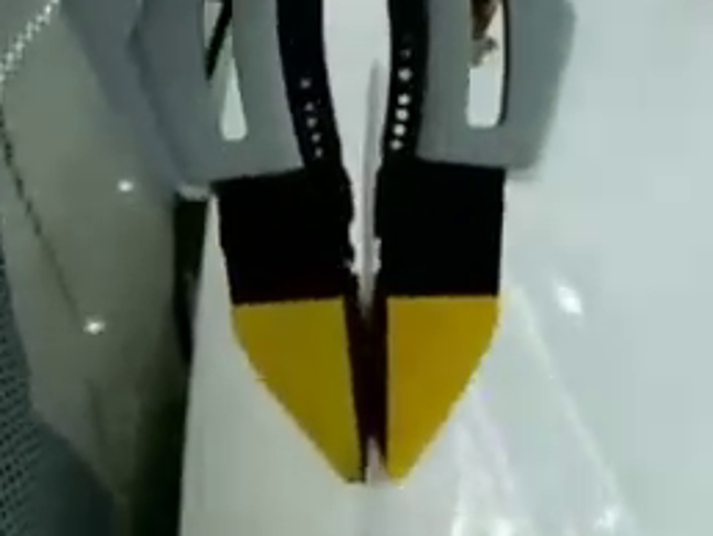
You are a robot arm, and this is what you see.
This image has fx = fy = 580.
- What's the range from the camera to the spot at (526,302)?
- 31.1 centimetres
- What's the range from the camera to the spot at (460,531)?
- 21.4 centimetres
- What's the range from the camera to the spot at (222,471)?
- 19.7 centimetres
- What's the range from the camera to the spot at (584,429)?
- 26.9 centimetres
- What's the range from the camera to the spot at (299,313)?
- 13.2 centimetres
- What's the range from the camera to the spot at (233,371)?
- 22.4 centimetres
